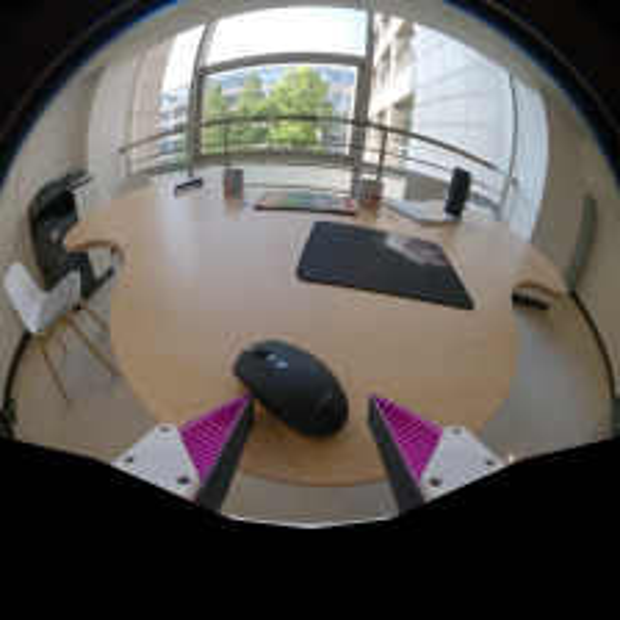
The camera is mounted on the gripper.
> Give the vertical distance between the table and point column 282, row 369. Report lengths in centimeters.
Point column 282, row 369 is 3.5 centimeters above the table.
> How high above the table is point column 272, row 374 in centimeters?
Measured up from the table, point column 272, row 374 is at 3.4 centimeters.
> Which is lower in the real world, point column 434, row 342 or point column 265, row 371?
Of point column 434, row 342 and point column 265, row 371, point column 434, row 342 is lower.
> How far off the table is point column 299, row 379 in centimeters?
Relative to the table, the height of point column 299, row 379 is 3.6 centimeters.
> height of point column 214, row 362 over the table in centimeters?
Point column 214, row 362 is 0.0 centimeters above the table.
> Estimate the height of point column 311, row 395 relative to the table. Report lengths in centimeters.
Measured up from the table, point column 311, row 395 is at 3.3 centimeters.
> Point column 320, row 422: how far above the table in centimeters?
Measured up from the table, point column 320, row 422 is at 2.3 centimeters.
